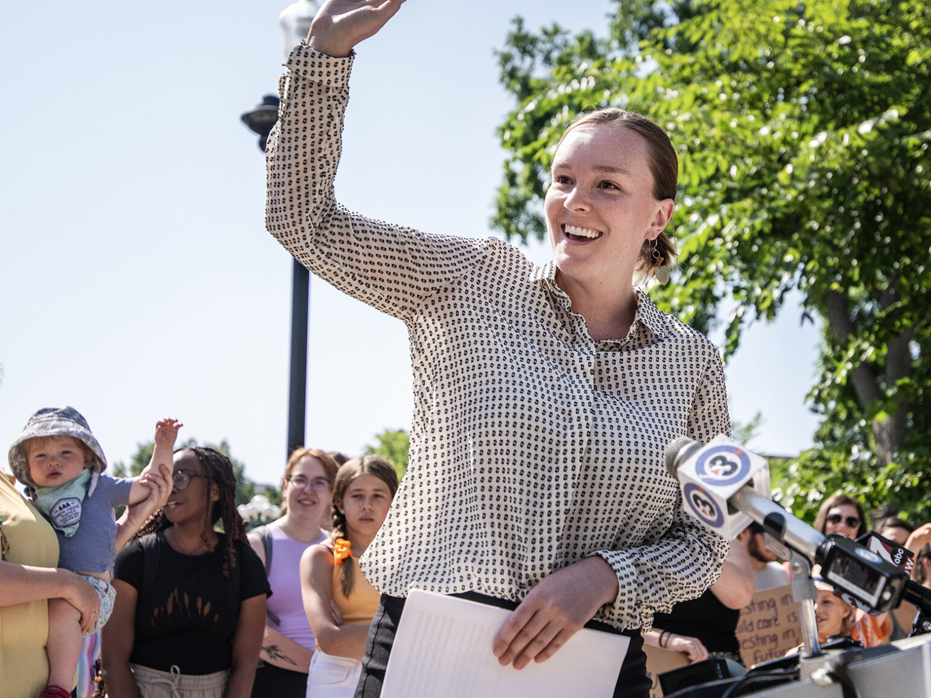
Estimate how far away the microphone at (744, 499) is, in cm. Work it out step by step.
Opposite edges: (666, 450), (820, 547)
True size across the view ≈ 26.5 cm
Apparent size = √((820 − 666)² + (547 − 450)²) = 182 px
Focal length ≈ 1160 px
Depth = focal length × true size / apparent size = 1160 × 26.5 / 182 = 168.9 cm
